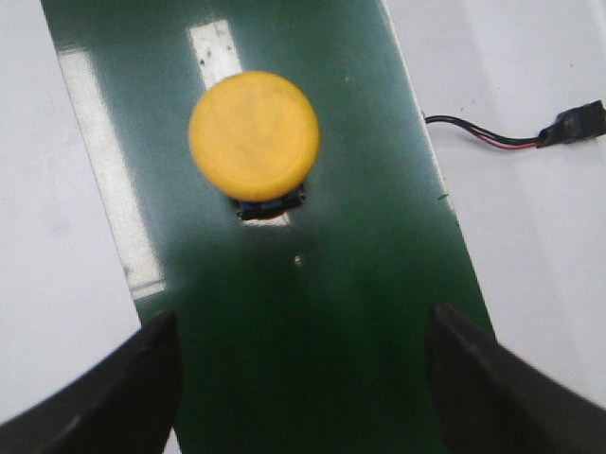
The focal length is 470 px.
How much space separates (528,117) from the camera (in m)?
0.29

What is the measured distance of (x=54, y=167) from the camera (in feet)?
0.89

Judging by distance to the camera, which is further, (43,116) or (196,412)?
(43,116)

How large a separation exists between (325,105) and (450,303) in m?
0.10

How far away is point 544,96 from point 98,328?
0.30 metres

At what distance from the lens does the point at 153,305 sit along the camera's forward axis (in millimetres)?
203

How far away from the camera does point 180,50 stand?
20.9cm

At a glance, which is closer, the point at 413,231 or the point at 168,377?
the point at 168,377

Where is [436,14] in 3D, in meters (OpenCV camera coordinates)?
(0.083, -0.123, 0.287)

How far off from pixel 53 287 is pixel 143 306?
0.10 metres

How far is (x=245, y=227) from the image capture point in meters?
0.21

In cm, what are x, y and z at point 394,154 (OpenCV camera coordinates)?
(4.3, -2.8, 21.2)

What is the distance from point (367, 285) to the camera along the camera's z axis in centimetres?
20.9

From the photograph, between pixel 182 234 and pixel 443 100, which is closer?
pixel 182 234

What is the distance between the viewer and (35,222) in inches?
10.55

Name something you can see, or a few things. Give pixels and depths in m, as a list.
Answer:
- yellow cap (253, 133): 0.140 m
- connector (580, 122): 0.278 m

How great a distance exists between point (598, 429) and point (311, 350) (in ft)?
0.49

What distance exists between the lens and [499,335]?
0.922ft
